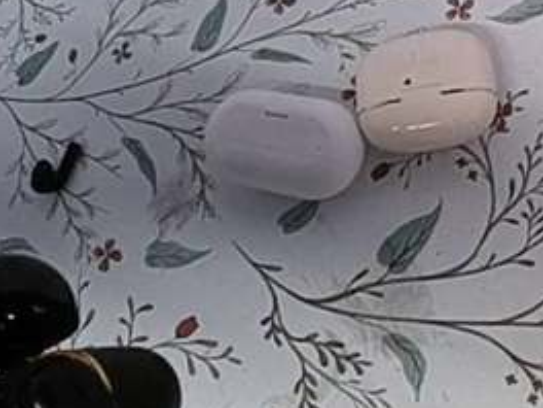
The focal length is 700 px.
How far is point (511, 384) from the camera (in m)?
0.209
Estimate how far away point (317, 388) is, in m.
0.242
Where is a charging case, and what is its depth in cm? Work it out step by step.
Location: (282, 145)
Endpoints: (276, 195), (293, 95)
Size in pixels = √((293 − 276)² + (195 − 95)²) = 101 px
True size ≈ 3.9 cm
Distance from the camera = focal length × true size ÷ size in pixels = 700 × 3.9 ÷ 101 = 27.0 cm
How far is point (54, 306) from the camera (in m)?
0.126
